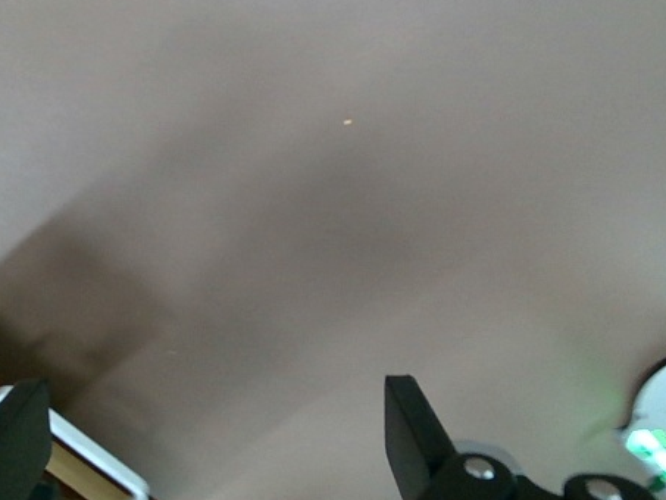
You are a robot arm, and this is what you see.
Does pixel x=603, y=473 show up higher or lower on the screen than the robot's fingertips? lower
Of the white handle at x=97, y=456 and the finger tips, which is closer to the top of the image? the finger tips
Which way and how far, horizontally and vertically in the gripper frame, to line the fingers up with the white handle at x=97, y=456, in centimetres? 12 cm to the left; 22 cm down
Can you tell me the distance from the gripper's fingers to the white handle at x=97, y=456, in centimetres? about 40 cm
